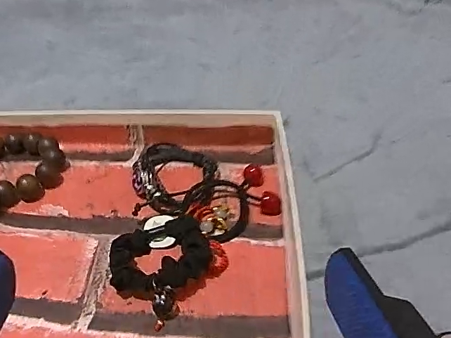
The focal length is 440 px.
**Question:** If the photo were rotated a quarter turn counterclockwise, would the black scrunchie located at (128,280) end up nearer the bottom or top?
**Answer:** bottom

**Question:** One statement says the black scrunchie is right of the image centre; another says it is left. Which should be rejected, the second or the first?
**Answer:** the first

